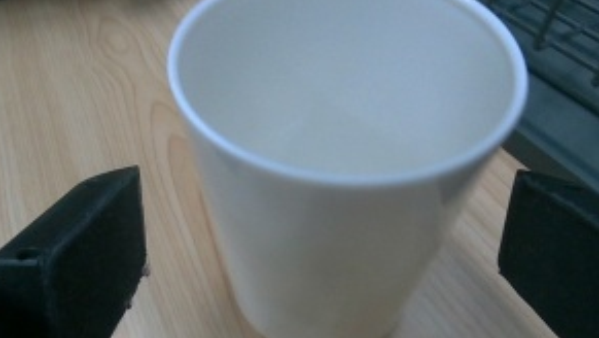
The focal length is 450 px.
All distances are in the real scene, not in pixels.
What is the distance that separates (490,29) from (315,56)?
4.7 centimetres

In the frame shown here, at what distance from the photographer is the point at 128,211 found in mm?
84

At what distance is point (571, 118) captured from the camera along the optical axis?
20.1 cm

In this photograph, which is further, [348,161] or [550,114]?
[550,114]

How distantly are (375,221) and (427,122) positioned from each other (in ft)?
0.19

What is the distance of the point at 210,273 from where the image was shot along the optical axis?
0.17 metres

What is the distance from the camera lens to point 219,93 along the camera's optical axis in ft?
0.38

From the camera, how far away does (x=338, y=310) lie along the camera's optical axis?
0.12m

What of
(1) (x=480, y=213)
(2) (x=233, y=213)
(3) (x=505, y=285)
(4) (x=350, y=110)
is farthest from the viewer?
(1) (x=480, y=213)

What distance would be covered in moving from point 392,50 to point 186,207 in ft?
0.36

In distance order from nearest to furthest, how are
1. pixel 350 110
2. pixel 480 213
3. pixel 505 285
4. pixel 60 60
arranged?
pixel 350 110
pixel 505 285
pixel 480 213
pixel 60 60

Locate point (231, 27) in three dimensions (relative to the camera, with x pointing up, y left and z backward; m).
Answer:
(0.035, 0.017, -0.111)

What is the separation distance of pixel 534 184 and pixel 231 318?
0.369 feet

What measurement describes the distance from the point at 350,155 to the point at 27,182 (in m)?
0.15

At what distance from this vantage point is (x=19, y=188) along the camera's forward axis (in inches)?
7.73

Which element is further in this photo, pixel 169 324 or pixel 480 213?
pixel 480 213

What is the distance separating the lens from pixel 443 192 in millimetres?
78

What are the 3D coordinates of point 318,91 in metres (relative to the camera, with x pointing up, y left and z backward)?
(0.023, -0.005, -0.135)

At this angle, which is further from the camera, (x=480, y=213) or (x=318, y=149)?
(x=480, y=213)

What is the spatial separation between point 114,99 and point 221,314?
137 millimetres

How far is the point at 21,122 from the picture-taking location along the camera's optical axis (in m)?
0.22

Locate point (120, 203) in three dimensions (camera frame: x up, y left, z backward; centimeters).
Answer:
(-0.6, 3.3, -8.0)

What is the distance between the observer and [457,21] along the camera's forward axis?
0.11 meters
